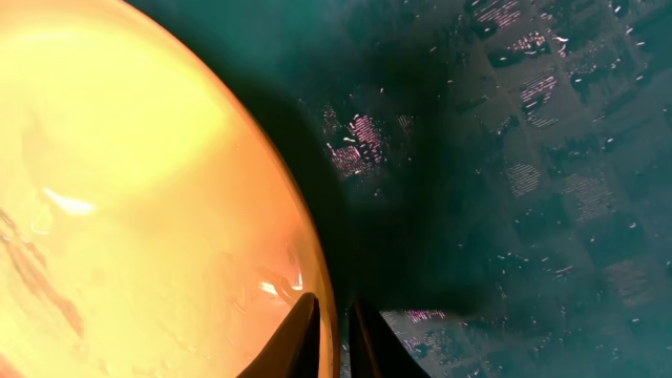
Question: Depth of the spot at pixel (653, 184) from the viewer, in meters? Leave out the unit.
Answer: 0.077

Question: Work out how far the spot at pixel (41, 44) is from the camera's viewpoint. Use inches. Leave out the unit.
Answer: 4.1

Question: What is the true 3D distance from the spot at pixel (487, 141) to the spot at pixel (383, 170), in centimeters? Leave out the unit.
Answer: 2.7

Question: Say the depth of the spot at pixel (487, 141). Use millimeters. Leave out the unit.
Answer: 83

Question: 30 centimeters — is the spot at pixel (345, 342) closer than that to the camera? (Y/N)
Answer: Y.

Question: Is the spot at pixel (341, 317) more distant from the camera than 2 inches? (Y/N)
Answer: Y.

